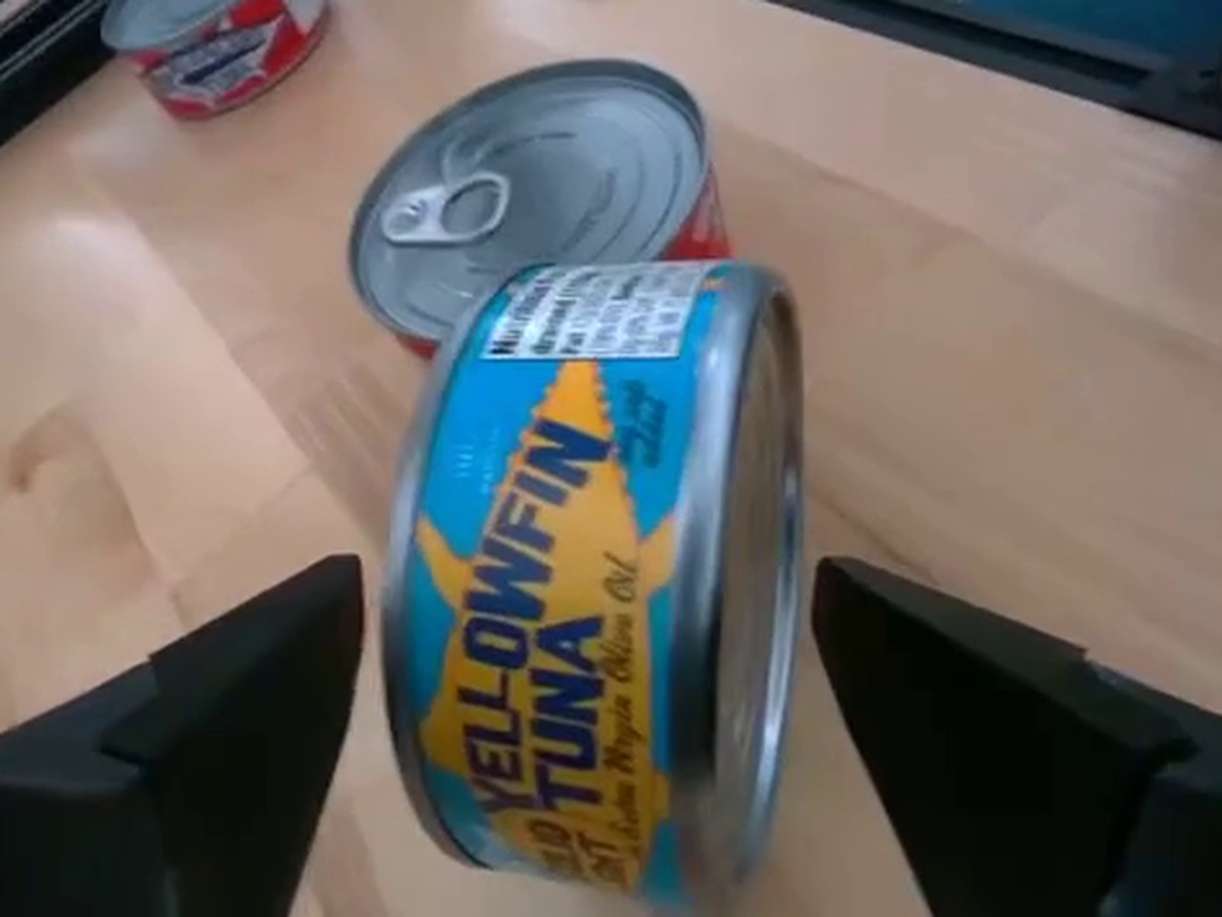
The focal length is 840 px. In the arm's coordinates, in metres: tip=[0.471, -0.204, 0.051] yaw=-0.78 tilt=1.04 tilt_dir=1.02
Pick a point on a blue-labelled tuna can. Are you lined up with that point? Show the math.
Blue-labelled tuna can: pixel (590, 582)
Going straight down, the gripper lands at: (598, 607)
Gap right in the image ~ 0.007 m
Gap up in the image ~ -0.011 m (as if seen from straight overhead; perspective puts the point's pixel above the landing spot)
Image right, in the arm's axes = (cos(yaw), sin(yaw)) = (cos(-0.78), sin(-0.78)) = (0.711, -0.703)
Image up, in the arm's axes = (-sin(yaw), cos(yaw)) = (0.703, 0.711)
Move = gap right * image right + gap up * image up = 0.007 * (0.711, -0.703) + (-0.011) * (0.703, 0.711) = (-0.003, -0.013) m
New position = tip + move = (0.471, -0.204) + (-0.003, -0.013) = (0.468, -0.217) m
Distance to move = sqrt((-0.003)**2 + (-0.013)**2) = 0.013 m
Lined up (within 0.02 m)? 0.013 < 0.02, so yes
